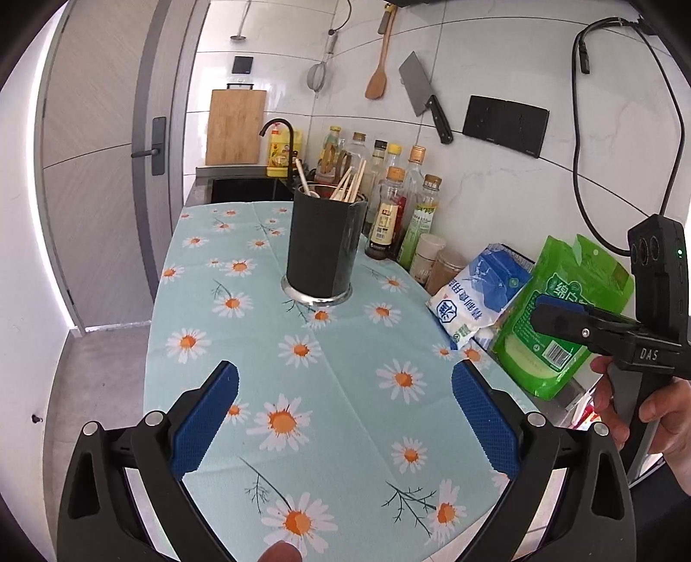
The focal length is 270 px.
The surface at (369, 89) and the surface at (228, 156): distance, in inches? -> 28.3 in
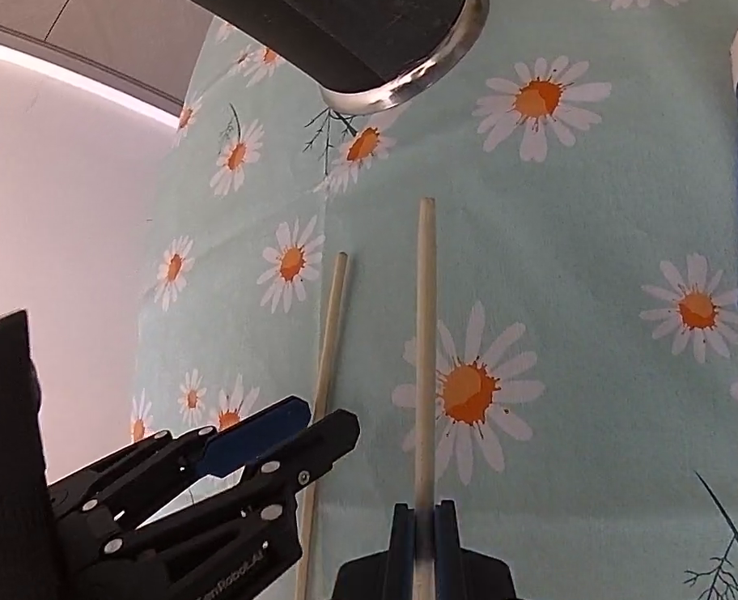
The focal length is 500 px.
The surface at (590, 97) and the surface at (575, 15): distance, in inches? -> 2.3 in
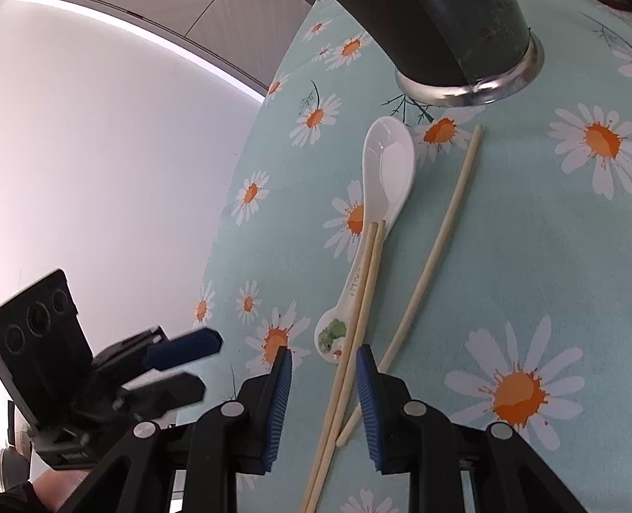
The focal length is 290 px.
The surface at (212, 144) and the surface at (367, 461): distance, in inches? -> 61.6 in
